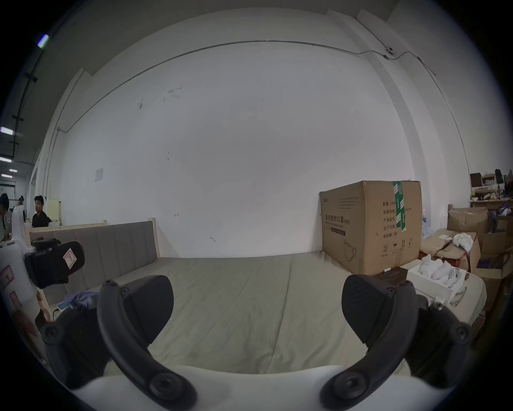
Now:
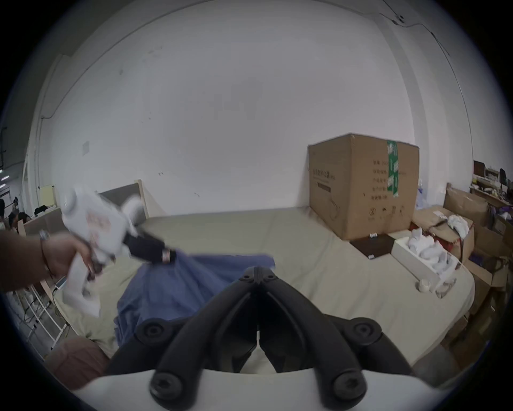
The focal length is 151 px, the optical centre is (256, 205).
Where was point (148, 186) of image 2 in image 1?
[162, 225]
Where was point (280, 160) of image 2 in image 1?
[294, 208]
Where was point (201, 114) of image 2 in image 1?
[219, 161]
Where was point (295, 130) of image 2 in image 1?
[307, 178]
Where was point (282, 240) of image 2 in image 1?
[304, 284]
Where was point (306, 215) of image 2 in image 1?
[322, 259]
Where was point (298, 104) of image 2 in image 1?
[308, 153]
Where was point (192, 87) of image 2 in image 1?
[211, 133]
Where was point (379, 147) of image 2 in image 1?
[387, 189]
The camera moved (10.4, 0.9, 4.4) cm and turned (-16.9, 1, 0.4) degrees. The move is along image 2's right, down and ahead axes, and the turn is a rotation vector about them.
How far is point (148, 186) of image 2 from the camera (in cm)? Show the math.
Same point in image 1: (162, 225)
Lens distortion: too large to triangulate
Estimated depth ≈ 120.0 cm
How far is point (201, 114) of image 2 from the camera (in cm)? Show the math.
Same point in image 1: (219, 161)
Lens distortion: too large to triangulate
Estimated depth ≈ 103.7 cm
